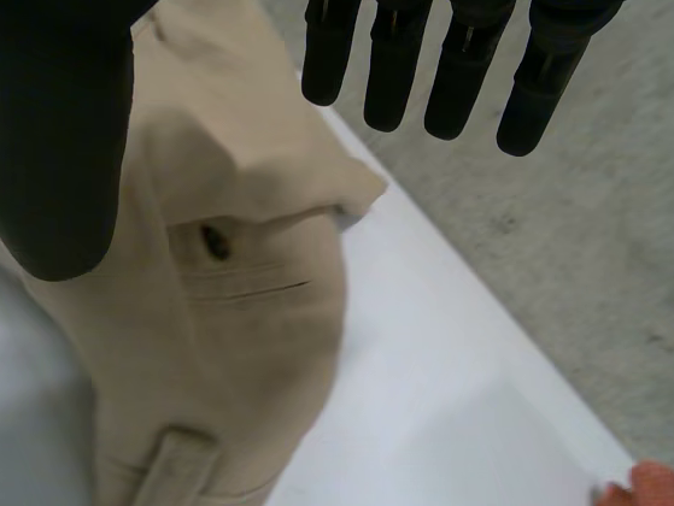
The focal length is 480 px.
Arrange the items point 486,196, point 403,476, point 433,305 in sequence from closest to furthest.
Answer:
point 403,476 < point 433,305 < point 486,196

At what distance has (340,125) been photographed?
0.659 meters

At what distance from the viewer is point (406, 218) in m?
0.549

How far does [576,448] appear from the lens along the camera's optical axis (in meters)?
0.445

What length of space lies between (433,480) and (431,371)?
86 millimetres

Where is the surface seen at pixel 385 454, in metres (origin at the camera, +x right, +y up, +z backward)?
(0.028, -0.117, -0.277)

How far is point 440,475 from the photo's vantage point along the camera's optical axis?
29.7 centimetres

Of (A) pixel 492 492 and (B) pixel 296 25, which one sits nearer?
(A) pixel 492 492

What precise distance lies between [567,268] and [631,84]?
211 mm

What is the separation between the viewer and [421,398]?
0.332 metres

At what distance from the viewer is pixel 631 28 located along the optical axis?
20.10 inches

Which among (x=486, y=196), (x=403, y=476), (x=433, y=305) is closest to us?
(x=403, y=476)

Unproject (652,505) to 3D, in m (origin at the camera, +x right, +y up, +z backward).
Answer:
(0.210, -0.168, -0.322)

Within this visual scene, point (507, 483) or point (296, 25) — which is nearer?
point (507, 483)

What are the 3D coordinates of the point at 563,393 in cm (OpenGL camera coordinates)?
(24.3, -15.1, -51.8)

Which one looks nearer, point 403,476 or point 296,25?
point 403,476

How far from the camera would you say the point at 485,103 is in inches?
23.17

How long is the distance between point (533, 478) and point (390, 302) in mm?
169

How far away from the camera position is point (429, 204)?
639 mm

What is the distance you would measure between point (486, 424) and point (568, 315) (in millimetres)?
274

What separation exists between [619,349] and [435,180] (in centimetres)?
29.5

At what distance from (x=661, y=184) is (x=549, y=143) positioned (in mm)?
122

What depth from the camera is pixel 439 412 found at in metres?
0.336
